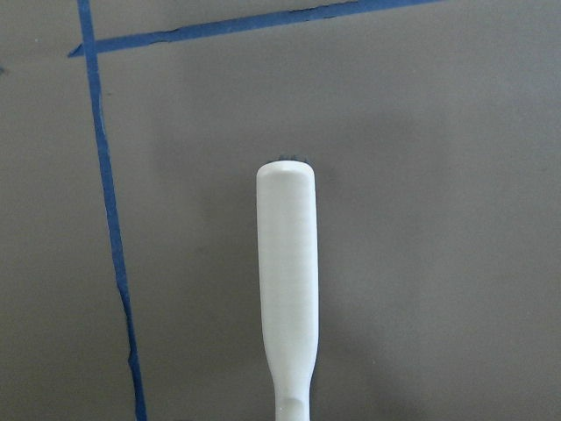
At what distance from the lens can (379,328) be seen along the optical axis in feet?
1.101

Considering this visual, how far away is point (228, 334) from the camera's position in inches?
13.63

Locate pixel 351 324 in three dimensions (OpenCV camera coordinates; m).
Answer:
(0.058, 0.096, 0.337)

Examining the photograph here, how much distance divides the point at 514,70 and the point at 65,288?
41.2 centimetres

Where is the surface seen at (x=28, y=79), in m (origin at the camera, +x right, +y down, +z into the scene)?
(-0.214, -0.110, 0.342)

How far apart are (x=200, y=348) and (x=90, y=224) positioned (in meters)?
0.142

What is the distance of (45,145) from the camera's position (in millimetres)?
346

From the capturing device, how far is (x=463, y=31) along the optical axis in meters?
0.312

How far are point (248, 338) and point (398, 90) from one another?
23.8 centimetres

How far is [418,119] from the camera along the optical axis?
32.0 centimetres

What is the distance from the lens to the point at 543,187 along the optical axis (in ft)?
1.041

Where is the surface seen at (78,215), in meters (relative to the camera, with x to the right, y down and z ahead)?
(-0.175, 0.005, 0.349)

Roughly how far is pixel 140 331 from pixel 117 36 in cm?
24.9

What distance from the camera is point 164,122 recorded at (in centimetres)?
33.6

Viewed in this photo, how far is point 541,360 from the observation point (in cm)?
32.8

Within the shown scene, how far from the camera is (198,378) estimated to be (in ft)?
1.152

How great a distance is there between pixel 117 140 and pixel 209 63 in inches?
3.93

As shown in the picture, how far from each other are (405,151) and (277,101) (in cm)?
11.0

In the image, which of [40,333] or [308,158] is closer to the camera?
[308,158]

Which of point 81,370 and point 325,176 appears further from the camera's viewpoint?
point 81,370

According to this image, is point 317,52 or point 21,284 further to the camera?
point 21,284
